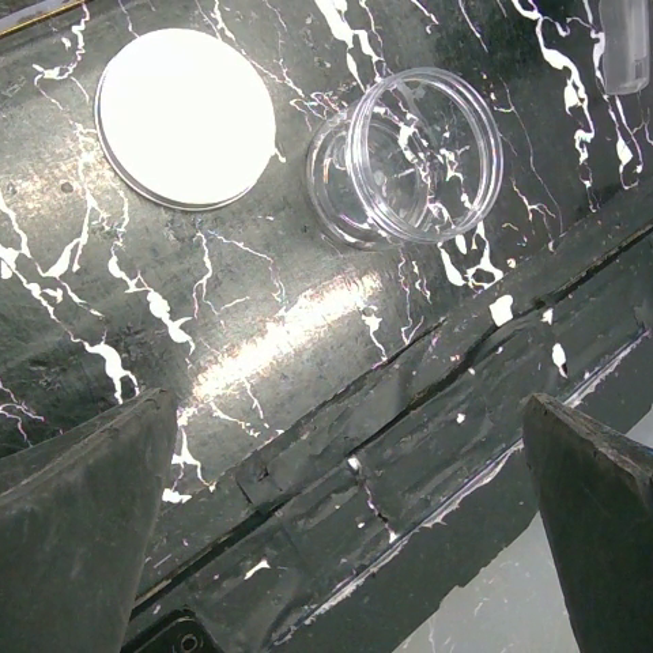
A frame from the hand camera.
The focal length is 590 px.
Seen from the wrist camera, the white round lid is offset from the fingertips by 79 mm left.
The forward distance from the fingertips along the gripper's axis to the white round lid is 175 mm.
